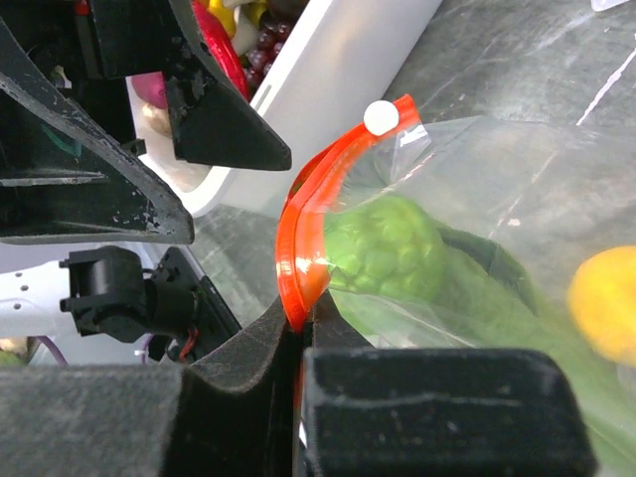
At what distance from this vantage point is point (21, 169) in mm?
163

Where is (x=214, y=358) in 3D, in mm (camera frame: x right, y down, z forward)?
(-20, 23, 83)

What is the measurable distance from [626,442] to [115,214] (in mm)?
314

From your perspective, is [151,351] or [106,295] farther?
[151,351]

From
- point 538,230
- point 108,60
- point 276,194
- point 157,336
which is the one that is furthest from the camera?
point 157,336

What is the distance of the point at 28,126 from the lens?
0.15 m

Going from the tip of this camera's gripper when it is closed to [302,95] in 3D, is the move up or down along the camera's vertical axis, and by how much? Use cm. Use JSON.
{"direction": "up", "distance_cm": 13.1}

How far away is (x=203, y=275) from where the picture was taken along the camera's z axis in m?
0.55

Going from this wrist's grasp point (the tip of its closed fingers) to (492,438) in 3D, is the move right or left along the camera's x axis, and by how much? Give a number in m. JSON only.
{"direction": "right", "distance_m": 0.016}

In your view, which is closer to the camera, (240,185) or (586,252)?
(586,252)

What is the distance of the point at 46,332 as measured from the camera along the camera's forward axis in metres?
0.41

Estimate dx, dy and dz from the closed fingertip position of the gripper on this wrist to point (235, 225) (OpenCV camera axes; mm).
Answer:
(-99, -35, 386)

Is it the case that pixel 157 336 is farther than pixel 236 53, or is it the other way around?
pixel 157 336

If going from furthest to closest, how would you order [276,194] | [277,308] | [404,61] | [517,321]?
1. [404,61]
2. [276,194]
3. [517,321]
4. [277,308]

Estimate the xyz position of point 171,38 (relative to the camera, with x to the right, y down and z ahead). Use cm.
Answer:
(-7.8, -10.7, 22.9)

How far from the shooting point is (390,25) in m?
0.38

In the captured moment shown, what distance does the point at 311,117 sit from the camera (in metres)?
0.37

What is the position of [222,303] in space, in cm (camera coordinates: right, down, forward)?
(-11.4, 7.7, 51.4)

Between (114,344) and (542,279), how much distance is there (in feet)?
1.85

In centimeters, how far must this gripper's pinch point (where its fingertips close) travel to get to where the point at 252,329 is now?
5.2

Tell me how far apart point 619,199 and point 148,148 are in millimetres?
423

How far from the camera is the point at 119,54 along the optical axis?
0.21 m

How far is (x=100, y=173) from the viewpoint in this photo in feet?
0.51

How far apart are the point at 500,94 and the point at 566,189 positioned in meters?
0.10

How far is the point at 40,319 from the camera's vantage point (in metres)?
0.40

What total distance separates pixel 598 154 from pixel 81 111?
326 mm

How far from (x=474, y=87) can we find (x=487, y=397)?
1.308 ft
